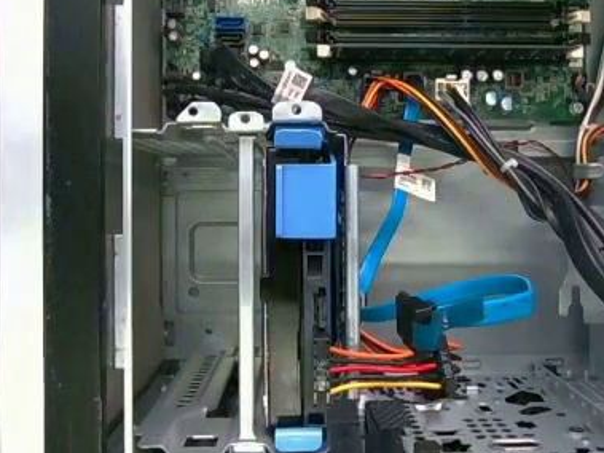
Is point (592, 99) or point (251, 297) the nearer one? Point (251, 297)
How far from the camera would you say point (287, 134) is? Roughly 215 mm
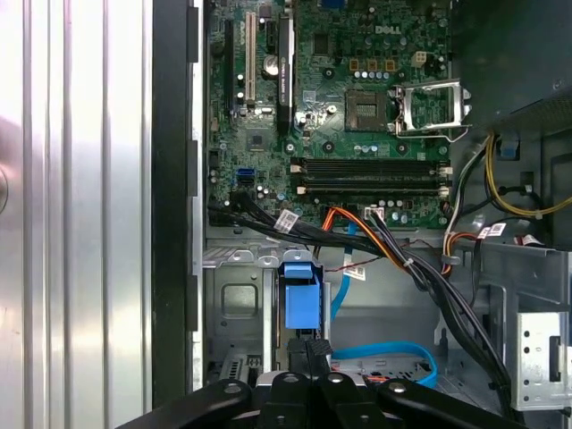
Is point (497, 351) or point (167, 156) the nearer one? Point (167, 156)
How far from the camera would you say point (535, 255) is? Roughly 237 mm
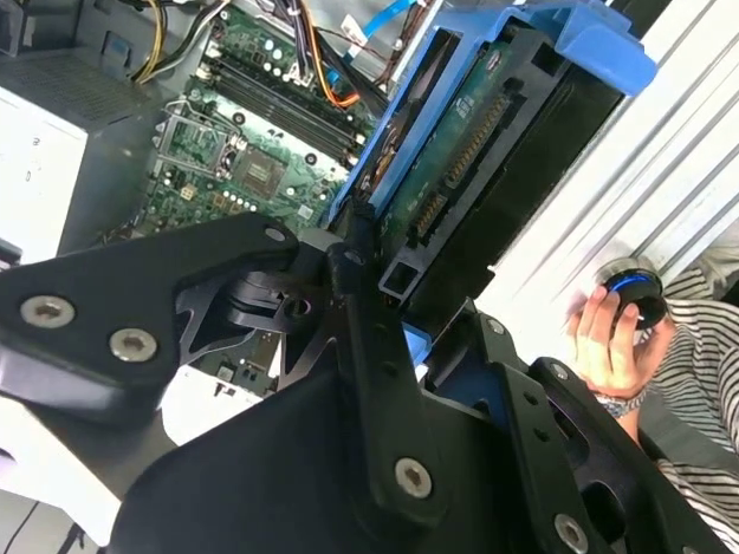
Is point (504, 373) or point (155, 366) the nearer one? Point (155, 366)
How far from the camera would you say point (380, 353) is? Roughly 84 mm
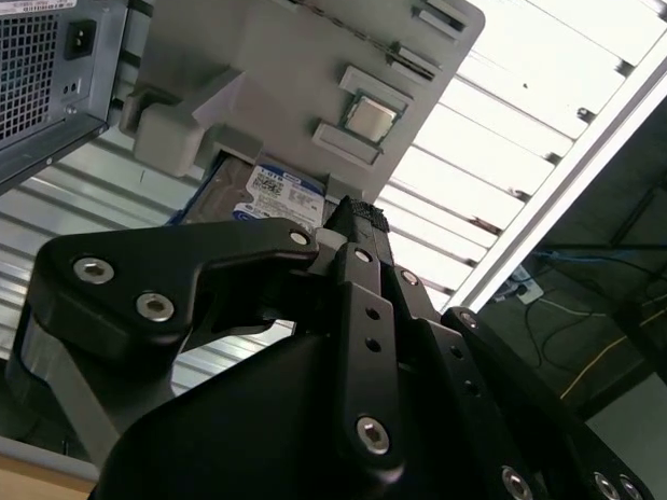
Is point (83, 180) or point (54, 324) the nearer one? Point (54, 324)
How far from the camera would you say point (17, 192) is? Roughly 399 mm
